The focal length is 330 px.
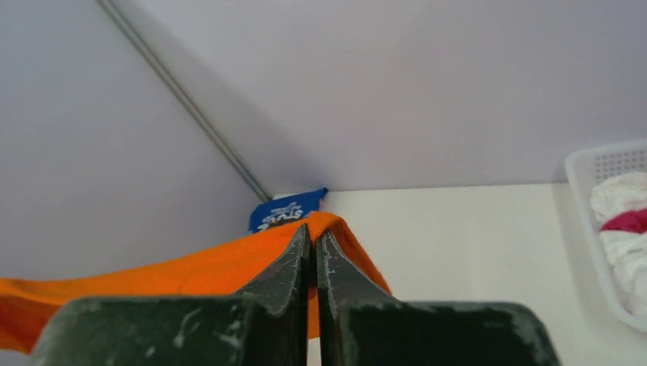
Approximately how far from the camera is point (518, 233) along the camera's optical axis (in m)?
0.677

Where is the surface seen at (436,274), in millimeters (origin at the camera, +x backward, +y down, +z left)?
(-694, 189, -238)

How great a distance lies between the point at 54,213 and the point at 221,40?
53.2 centimetres

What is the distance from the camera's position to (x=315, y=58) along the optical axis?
28.31 inches

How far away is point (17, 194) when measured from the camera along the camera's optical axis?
65.2cm

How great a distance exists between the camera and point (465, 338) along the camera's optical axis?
3.2cm

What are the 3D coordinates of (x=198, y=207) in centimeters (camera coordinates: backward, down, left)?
(-99.7, 6.8, 37.9)

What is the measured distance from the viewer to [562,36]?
0.518m

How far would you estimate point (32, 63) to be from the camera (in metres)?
0.677

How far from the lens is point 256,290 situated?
0.253 ft

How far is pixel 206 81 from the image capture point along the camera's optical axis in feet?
2.944

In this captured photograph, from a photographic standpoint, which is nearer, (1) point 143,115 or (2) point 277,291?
(2) point 277,291

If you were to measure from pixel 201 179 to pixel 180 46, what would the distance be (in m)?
0.379

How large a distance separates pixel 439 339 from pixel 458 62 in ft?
2.203

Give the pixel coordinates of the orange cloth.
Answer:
[191, 267]

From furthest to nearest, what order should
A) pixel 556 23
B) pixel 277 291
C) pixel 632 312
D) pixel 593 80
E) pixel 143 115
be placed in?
pixel 143 115, pixel 593 80, pixel 556 23, pixel 632 312, pixel 277 291

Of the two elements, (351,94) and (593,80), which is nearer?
(593,80)

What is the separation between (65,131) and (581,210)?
1.036 m
